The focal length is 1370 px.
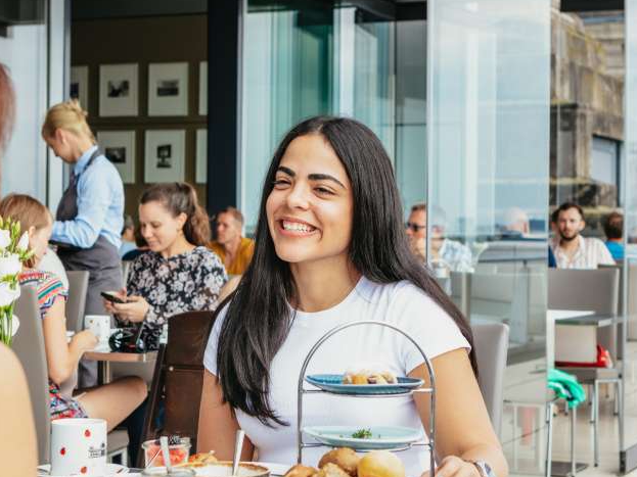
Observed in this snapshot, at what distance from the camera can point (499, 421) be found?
2839mm

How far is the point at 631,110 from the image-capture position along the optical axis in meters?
6.95

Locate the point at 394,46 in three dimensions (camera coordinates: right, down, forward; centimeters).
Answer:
(72, -183, 1300)

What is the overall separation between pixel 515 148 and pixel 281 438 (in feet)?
11.1

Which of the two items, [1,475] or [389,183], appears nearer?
[1,475]

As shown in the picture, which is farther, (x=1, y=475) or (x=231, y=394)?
(x=231, y=394)

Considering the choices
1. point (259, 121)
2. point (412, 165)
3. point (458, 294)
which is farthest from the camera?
point (412, 165)

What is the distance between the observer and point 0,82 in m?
1.15

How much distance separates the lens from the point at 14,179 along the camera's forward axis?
8029 millimetres

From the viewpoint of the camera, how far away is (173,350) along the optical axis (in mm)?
4254

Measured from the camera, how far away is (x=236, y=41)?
34.7 feet

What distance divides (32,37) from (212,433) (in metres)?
6.30

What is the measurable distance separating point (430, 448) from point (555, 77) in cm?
1399

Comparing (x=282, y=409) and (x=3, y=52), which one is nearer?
(x=282, y=409)

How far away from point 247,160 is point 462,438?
860cm

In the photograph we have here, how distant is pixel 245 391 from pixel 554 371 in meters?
4.47

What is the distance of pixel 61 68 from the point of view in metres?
8.41

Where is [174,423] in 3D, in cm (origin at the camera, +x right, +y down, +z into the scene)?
(-44, 56, 415)

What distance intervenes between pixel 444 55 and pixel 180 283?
1.48m

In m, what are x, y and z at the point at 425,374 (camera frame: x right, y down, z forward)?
(0.18, 0.22, 2.25)

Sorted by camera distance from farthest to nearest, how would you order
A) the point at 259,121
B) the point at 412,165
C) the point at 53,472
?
the point at 412,165 > the point at 259,121 > the point at 53,472

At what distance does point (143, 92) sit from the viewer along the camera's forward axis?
12335mm

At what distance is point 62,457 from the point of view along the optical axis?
2066mm
